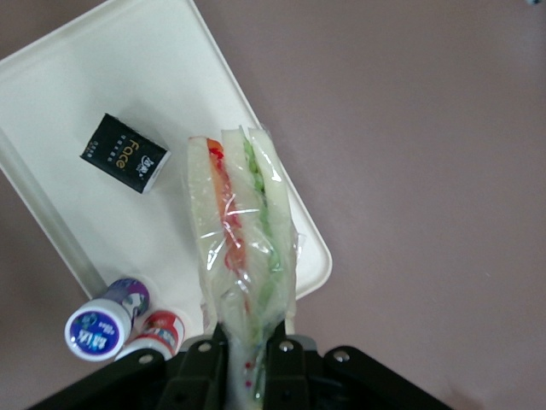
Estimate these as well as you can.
nearer to lens (pixel [353, 200] / the sandwich at [243, 239]): sandwich at [243, 239]
pixel [351, 184] depth (from camera) (cm): 38.7
depth at the small black box at [125, 164] (cm): 33.9
lens-to-cream tray at [128, 84] distance (cm): 35.8
viewer distance to pixel [365, 198] (cm): 39.1
